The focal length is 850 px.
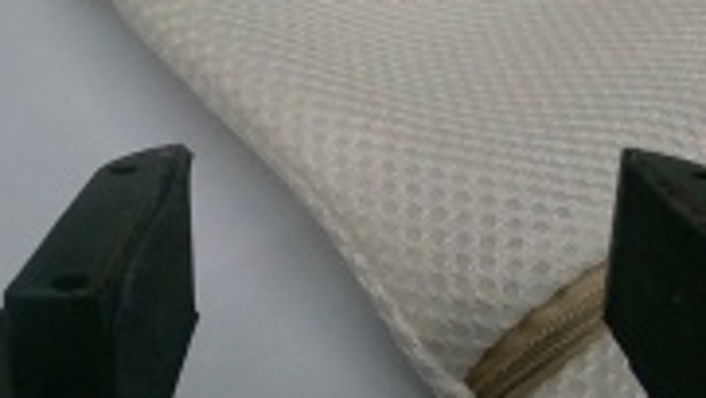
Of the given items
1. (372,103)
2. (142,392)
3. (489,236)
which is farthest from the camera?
(372,103)

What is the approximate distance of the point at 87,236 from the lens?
0.260ft

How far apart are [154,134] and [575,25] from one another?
0.344 ft

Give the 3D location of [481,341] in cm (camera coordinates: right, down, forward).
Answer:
(2.2, 2.4, 14.7)

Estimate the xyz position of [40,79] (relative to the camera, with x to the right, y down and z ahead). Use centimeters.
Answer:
(-7.4, -2.8, 19.6)

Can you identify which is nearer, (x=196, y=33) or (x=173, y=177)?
(x=173, y=177)

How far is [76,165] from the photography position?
180mm

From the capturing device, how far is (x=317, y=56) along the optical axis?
0.192 meters

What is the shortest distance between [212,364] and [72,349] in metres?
0.084

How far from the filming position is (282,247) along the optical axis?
6.64 inches

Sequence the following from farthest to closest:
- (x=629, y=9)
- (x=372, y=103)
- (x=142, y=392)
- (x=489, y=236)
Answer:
1. (x=629, y=9)
2. (x=372, y=103)
3. (x=489, y=236)
4. (x=142, y=392)

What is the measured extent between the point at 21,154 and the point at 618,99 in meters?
0.132

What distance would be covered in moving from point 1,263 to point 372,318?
0.073 metres

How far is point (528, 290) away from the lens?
0.147 meters

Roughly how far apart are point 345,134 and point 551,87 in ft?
0.172

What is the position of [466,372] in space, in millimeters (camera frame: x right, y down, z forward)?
(19, 29, 145)

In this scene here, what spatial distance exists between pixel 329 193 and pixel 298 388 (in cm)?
3.7

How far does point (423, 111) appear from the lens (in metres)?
0.181

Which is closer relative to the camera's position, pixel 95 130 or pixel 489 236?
pixel 489 236

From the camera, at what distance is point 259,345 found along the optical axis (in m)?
0.155

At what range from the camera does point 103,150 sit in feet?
0.600

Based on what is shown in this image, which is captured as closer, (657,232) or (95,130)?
(657,232)

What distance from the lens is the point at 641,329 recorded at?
0.096 meters
